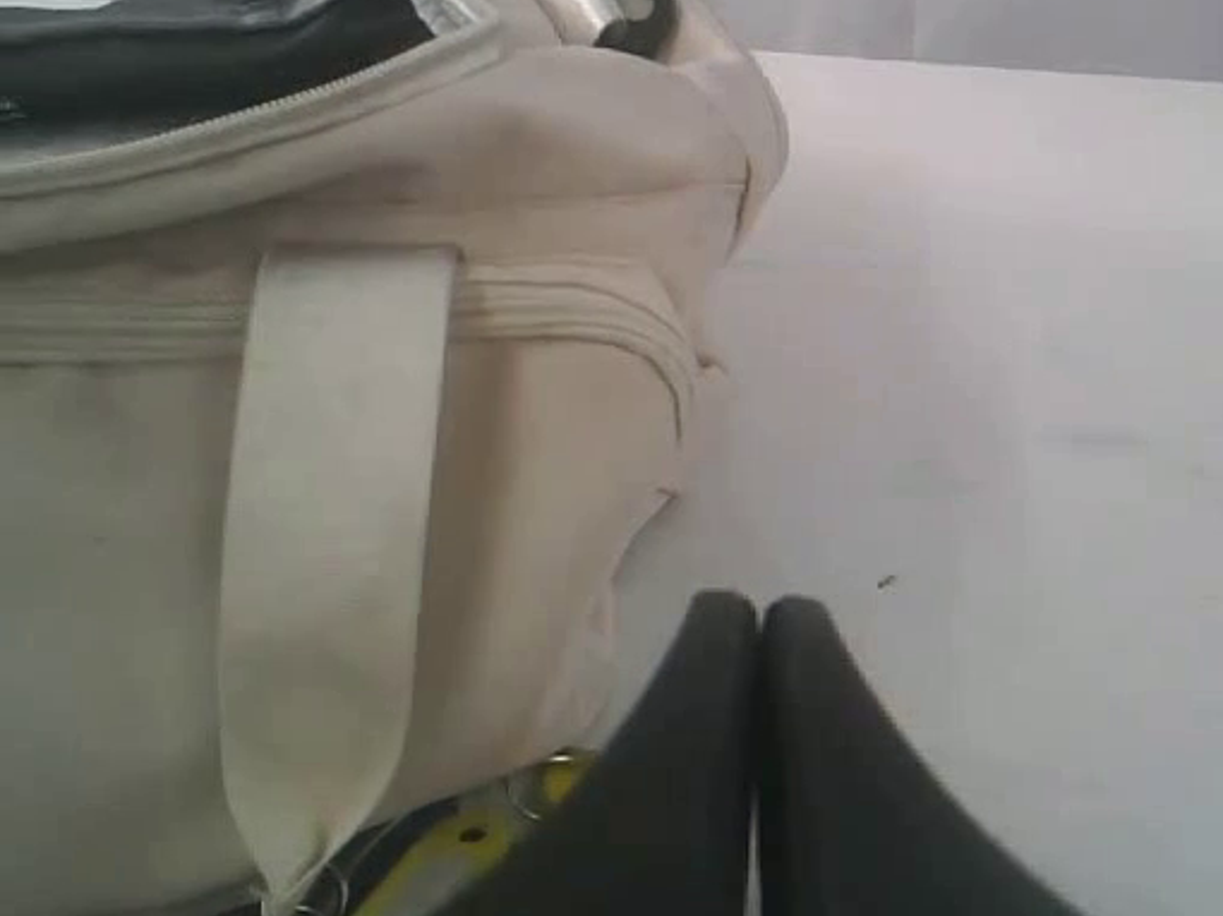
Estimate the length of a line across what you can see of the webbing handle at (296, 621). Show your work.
Physical size ~ 3.5 cm
Edges: (219, 614), (415, 633)
Size in the image = sqrt((415 - 219)**2 + (633 - 614)**2) = 197 px
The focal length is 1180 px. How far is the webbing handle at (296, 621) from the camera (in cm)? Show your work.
Depth = focal length * physical size / size in the image = 1180 * 3.5 / 197 = 21.0 cm
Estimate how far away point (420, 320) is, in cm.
23.7
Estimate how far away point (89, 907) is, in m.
0.25
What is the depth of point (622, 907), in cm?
6.6
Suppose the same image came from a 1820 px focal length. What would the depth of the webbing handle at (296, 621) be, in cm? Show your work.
Depth = focal length * physical size / size in the image = 1820 * 3.5 / 197 = 32.3 cm
